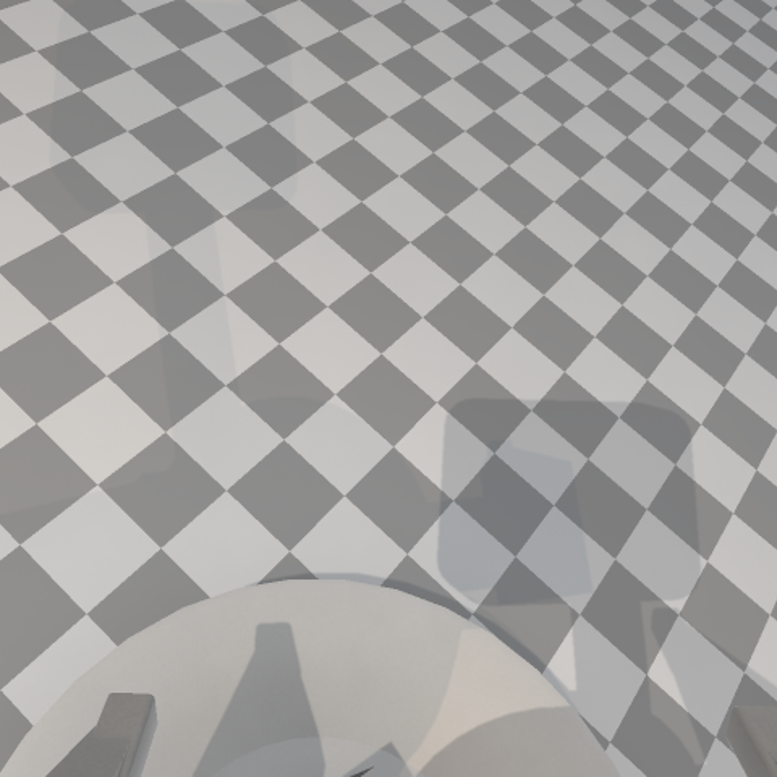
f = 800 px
1. how far forward must the claw go to be level with the point at (496, 230)
Give it in centimeters. Answer in JSON.
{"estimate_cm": 26.5}
2. For alignment with the point at (293, 772), what lateral step should the arm take? Give it in centimeters. Answer in JSON. Use signs: + is right.
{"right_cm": -3.0}
3. Determine the vertical component, in the gripper camera image, of the point at (293, 772)'s offset from the gripper's pointing line. Give it in centimeters. Answer in JSON. Use signs: + is down.
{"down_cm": 8.1}
4. Is the point at (496, 230) on the gripper's right or left side? Answer in JSON.
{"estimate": "right"}
